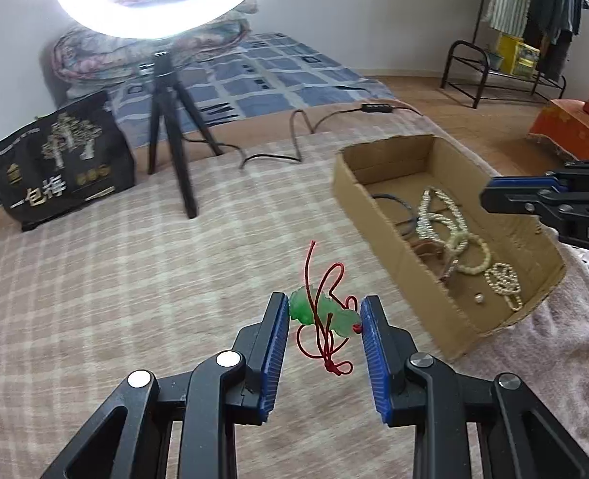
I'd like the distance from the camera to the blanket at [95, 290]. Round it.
Approximately 11 in.
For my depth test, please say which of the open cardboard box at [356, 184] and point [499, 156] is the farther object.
Point [499, 156] sits farther back.
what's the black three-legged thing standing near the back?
A tripod stand
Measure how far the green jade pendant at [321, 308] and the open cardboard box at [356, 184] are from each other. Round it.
Around 8 in, point to point.
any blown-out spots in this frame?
Yes, the bright light at the top edge is blown out to white.
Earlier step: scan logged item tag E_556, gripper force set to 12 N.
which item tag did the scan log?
The scan logged item tag E_556.
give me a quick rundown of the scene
A gripper is holding a green piece with a red cord above a checked cloth. An open cardboard box with bracelets and other bits sits to the right, and a black bag and a tripod are toward the left. Behind them is a bed with bluish patterned bedding and a folded blanket.
